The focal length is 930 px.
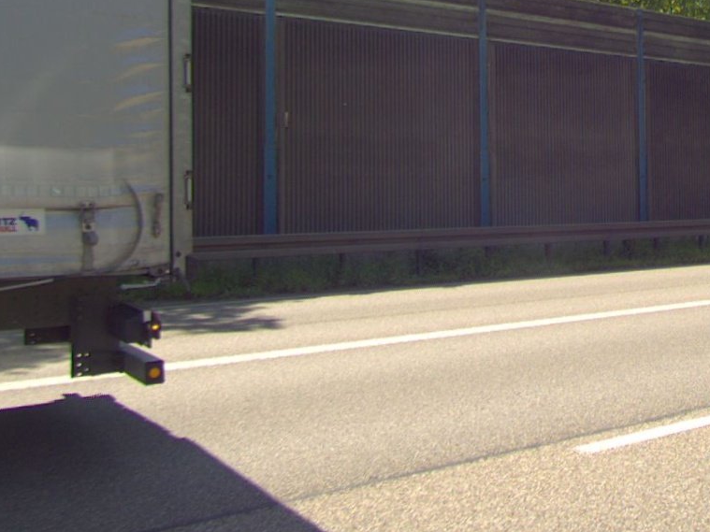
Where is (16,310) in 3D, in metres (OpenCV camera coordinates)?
(-1.71, 0.21, 5.30)

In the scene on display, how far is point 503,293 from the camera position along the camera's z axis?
12293 millimetres

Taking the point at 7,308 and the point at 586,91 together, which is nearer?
the point at 7,308

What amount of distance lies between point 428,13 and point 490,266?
439 centimetres

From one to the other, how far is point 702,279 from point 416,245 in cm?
437

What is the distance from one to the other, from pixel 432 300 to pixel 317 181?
4.07 m

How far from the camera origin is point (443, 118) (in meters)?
16.0

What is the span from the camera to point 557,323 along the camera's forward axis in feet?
31.2

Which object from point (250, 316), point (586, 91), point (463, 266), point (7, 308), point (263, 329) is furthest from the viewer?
point (586, 91)

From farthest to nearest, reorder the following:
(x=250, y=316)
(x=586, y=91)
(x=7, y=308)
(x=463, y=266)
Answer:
(x=586, y=91)
(x=463, y=266)
(x=250, y=316)
(x=7, y=308)

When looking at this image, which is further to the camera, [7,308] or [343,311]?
[343,311]

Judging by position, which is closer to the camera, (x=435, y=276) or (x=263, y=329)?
(x=263, y=329)

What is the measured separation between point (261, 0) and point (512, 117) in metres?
5.01

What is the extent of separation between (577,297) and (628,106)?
7.87m

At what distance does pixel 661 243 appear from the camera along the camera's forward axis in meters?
17.4

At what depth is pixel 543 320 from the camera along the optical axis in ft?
32.3

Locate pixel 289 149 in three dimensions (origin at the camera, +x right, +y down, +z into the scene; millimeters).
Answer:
(-984, -1755, 14790)

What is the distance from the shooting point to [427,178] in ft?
52.3

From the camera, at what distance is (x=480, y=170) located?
16516 millimetres

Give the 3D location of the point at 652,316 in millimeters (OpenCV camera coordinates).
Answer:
(3236, 559, 9858)

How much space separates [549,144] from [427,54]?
302 centimetres

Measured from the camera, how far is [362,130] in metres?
15.4

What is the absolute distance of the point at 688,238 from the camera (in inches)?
699
